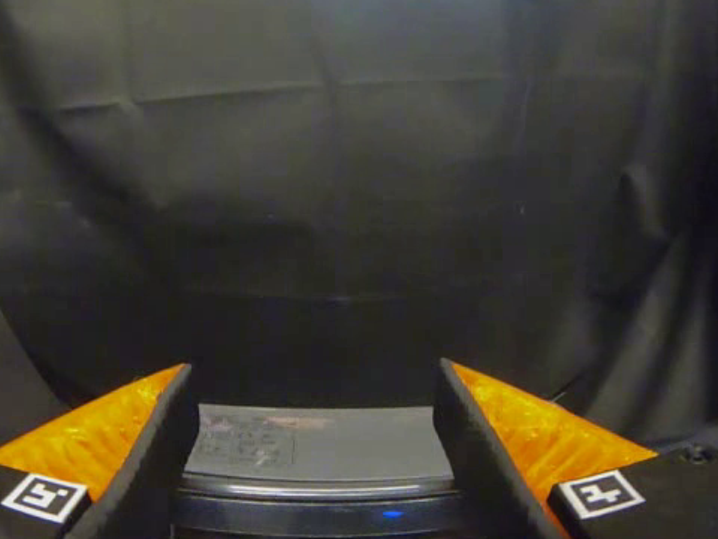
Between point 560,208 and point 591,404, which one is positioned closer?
point 560,208

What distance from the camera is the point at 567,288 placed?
96.6cm

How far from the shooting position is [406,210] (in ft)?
2.629

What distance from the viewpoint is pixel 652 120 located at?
77.7 centimetres

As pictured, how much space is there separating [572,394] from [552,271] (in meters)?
0.393

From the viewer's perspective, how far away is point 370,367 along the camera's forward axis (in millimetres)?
980

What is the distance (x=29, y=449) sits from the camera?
0.088m

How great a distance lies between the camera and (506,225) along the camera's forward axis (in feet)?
2.773

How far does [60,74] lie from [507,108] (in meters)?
0.740

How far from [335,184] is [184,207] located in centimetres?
25.5

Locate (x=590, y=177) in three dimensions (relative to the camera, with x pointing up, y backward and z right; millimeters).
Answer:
(177, -824, 432)

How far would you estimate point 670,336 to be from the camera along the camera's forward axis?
2.751 ft

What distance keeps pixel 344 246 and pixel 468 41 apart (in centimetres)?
43.4

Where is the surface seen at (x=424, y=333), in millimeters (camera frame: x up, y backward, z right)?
(-145, -949, 127)

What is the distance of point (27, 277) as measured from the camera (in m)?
0.798

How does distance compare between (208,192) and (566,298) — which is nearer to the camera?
(208,192)

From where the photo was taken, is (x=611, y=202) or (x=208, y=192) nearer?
(x=208, y=192)
